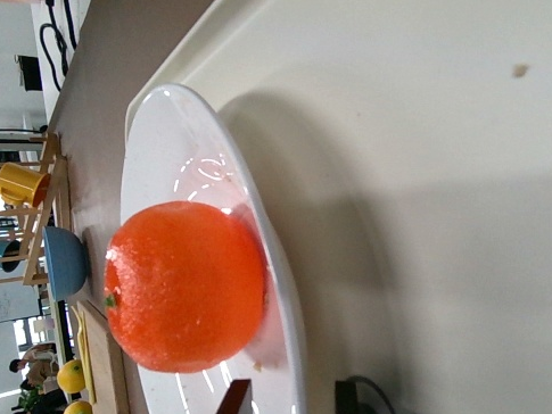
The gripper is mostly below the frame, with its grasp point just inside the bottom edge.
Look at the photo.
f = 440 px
the plate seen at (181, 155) distance from lens: 22.0 cm
required lateral move for the plate: left
sideways offset of the orange seen at (184, 268) from fingertips: left 4.0 cm
Up/down to aim the jaws at the plate (camera frame): up
wrist cam up-down from the tool axis to the orange seen at (184, 268): up 5.1 cm
